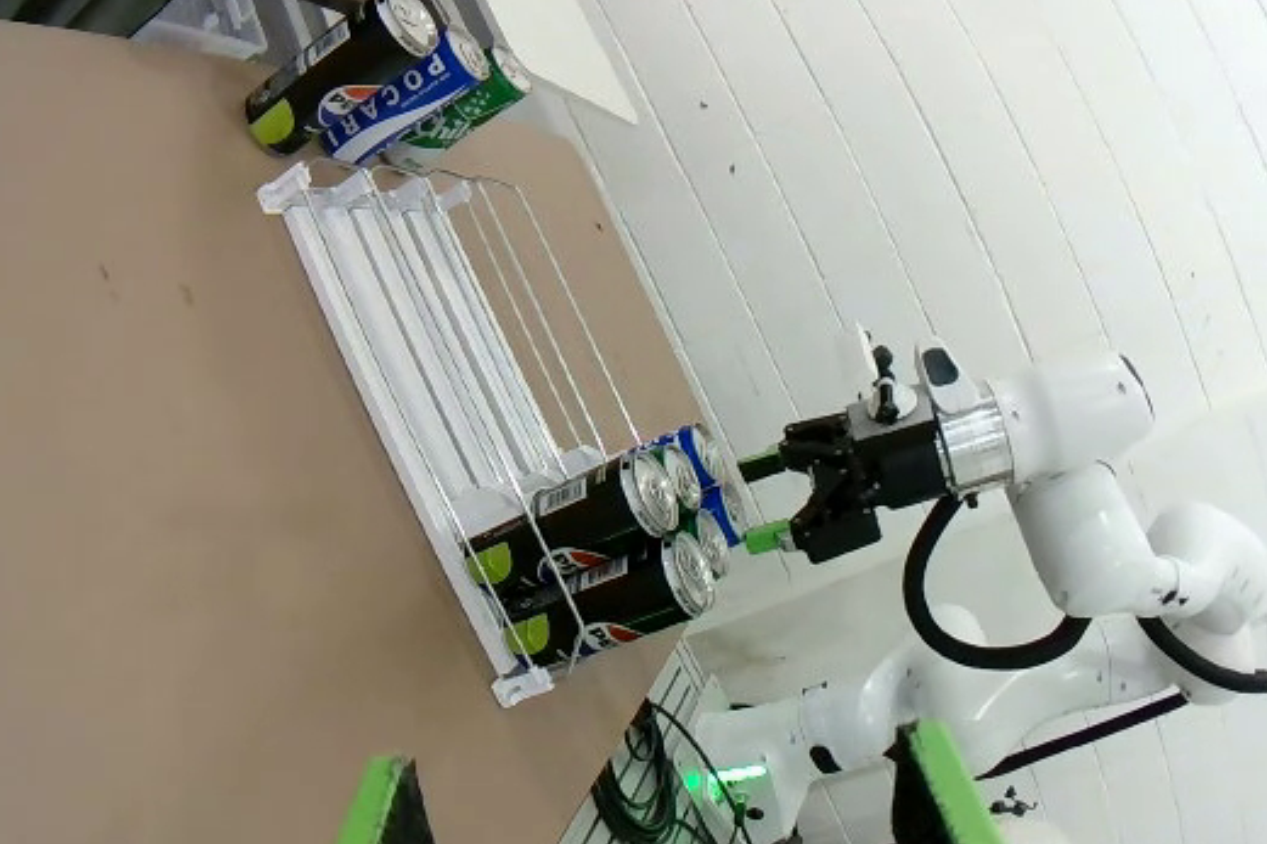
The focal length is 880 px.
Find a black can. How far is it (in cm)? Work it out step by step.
Pixel: (599, 516)
Endpoints: (473, 573), (670, 484)
Apparent size = sqrt((670 - 473)^2 + (573 - 484)^2) = 216 px
Real size: about 14.0 cm
Depth = focal length * real size / apparent size = 880 * 14.0 / 216 = 57.0 cm
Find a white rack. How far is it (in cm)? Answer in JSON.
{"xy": [453, 407], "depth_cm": 62.4}
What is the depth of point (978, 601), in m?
2.147
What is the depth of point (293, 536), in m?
0.442
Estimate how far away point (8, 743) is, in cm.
25.3
